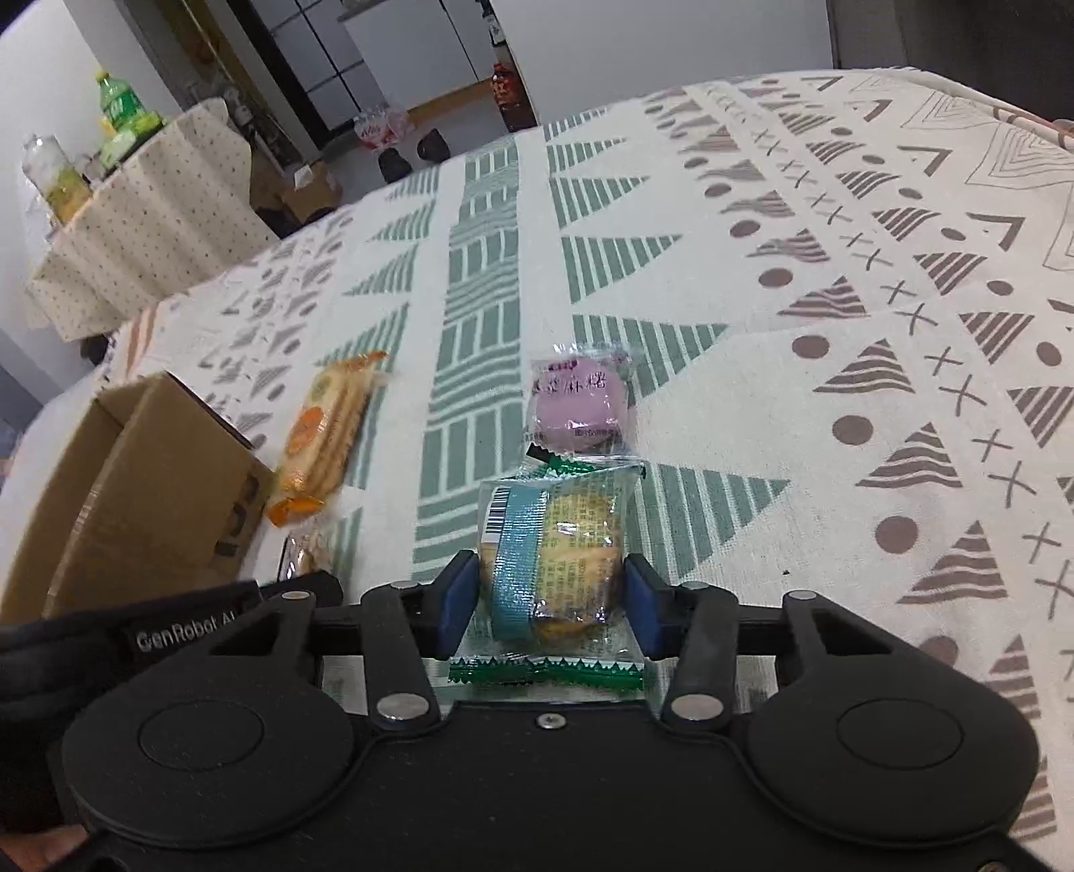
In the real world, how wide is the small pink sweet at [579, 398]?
3.8 cm.
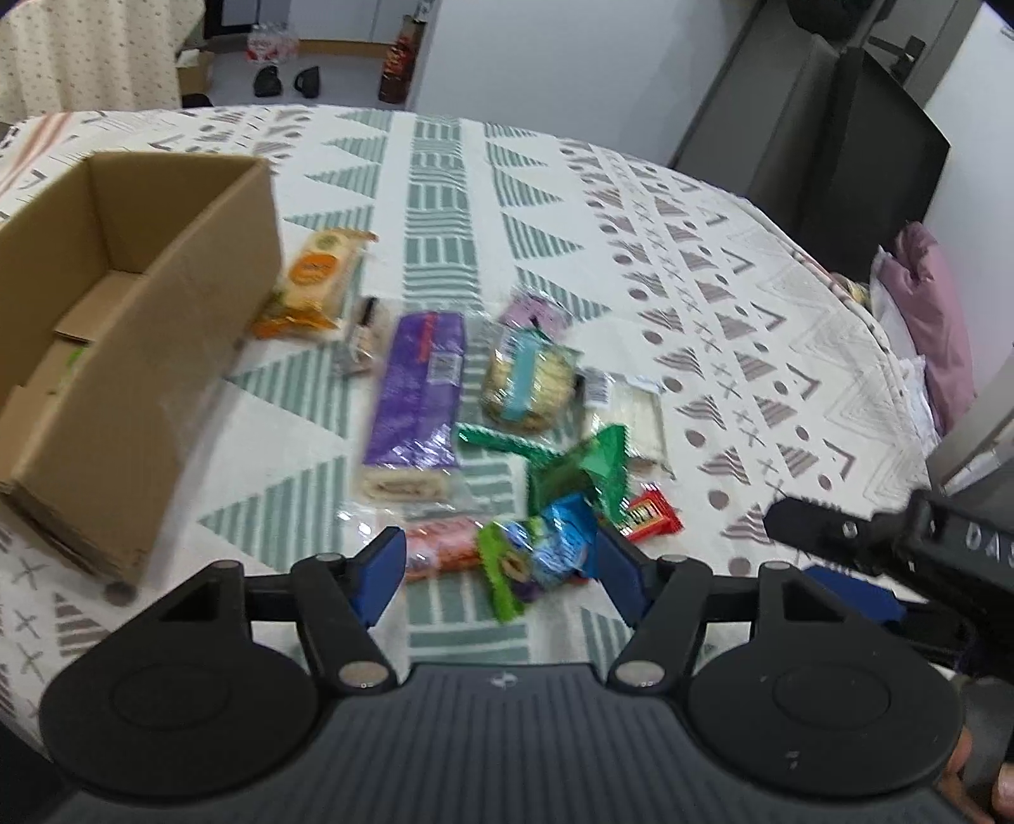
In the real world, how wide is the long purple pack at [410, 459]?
4.0 cm.
